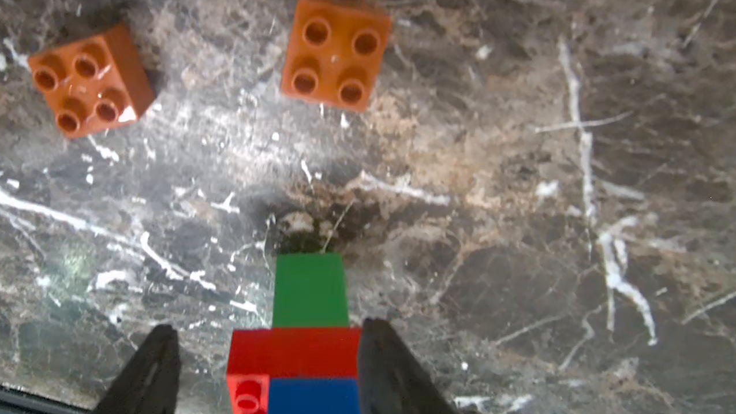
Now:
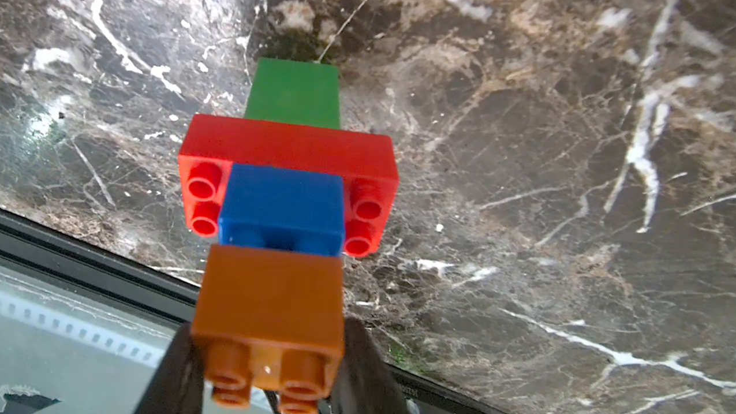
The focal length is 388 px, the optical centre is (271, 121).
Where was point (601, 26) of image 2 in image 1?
[540, 195]
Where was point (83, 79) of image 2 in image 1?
[136, 290]
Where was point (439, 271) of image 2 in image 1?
[478, 406]
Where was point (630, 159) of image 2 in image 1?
[611, 284]
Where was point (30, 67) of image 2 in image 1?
[94, 287]
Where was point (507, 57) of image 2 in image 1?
[474, 226]
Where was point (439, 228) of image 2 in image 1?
[464, 366]
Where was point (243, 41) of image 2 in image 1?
[261, 244]
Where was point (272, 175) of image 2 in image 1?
[298, 385]
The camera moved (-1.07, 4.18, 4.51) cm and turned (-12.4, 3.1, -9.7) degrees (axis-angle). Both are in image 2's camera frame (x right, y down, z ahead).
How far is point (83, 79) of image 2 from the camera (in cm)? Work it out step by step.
In image 1: (136, 290)
Lens distortion: small, but non-square pixels can throw off triangulation
Depth ~ 17.4 cm
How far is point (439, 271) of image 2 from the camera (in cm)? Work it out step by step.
In image 1: (478, 406)
Lens distortion: small, but non-square pixels can throw off triangulation
Depth ~ 22.5 cm
